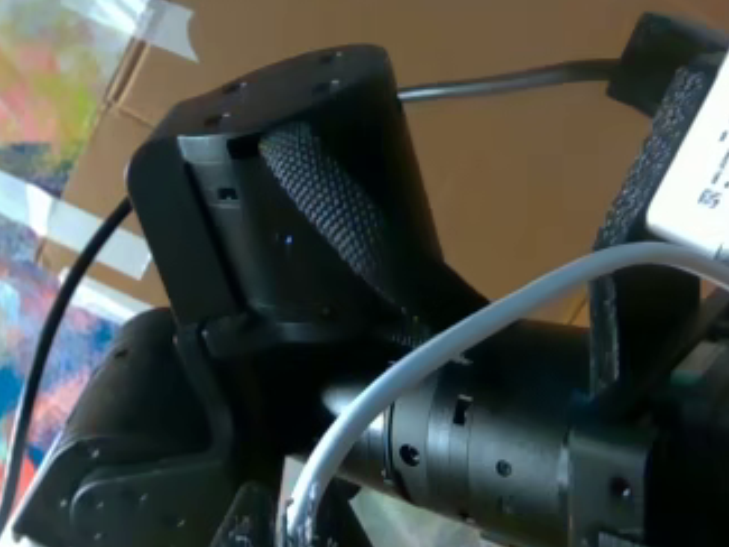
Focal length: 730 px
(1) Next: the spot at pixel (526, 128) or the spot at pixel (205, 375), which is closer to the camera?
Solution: It looks like the spot at pixel (205, 375) is nearer.
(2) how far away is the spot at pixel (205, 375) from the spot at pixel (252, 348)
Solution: Roughly 1.6 cm in a straight line.
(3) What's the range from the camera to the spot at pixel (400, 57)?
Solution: 80.5 cm.
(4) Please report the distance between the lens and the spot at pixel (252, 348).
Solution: Roughly 18.7 cm from the viewpoint.
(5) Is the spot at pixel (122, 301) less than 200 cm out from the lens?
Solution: yes
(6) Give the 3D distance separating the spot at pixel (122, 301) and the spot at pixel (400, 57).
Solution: Looks like 42.9 cm.
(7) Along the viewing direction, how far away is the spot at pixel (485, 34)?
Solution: I'd say 80.4 cm.
